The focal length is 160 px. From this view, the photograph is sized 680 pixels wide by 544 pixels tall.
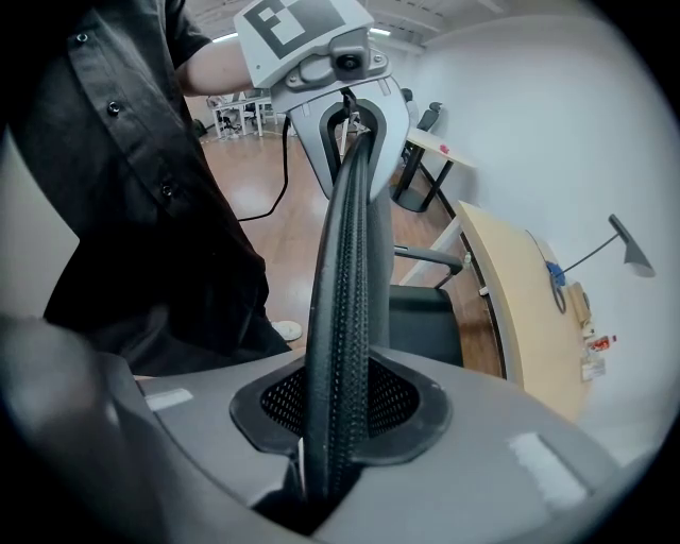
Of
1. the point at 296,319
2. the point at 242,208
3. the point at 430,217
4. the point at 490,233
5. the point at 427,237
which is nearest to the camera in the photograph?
the point at 490,233

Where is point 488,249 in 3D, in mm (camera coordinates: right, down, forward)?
(498, -62, 441)

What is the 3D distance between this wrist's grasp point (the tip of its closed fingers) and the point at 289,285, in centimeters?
105.6

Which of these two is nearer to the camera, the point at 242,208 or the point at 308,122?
the point at 308,122

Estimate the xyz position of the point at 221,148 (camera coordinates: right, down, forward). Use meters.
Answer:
(-2.309, -2.251, 2.169)

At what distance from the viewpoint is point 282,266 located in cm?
115.3

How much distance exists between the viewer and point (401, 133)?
0.100 m

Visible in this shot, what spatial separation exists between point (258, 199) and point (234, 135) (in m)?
2.802

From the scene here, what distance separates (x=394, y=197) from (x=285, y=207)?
125.7 centimetres

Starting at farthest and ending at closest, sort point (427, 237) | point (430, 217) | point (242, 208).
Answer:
point (430, 217), point (427, 237), point (242, 208)

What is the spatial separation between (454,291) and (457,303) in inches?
4.41

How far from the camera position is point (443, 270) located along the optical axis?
4.491 ft

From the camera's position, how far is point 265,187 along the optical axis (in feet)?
5.269

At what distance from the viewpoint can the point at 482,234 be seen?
48.0 cm

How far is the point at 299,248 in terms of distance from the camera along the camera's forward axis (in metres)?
1.254

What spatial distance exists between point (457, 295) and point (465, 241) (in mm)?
766

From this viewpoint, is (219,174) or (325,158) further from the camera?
(219,174)

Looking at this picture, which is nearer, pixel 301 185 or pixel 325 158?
pixel 325 158

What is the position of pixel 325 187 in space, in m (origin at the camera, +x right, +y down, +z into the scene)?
(-0.016, -0.073, 0.137)

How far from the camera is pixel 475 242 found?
499 millimetres

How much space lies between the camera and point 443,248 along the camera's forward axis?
0.753 metres

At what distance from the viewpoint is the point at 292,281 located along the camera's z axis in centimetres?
111.2

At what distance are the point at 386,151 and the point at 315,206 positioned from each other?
154.2 cm

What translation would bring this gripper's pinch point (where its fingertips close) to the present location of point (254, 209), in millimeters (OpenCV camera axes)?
(-869, -616, 1301)

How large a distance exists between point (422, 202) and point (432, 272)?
41.10 inches

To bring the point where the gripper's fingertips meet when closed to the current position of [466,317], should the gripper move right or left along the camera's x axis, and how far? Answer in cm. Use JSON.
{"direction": "right", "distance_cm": 107.1}

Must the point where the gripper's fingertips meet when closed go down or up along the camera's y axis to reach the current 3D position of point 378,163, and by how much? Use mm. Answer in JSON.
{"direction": "up", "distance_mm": 138}
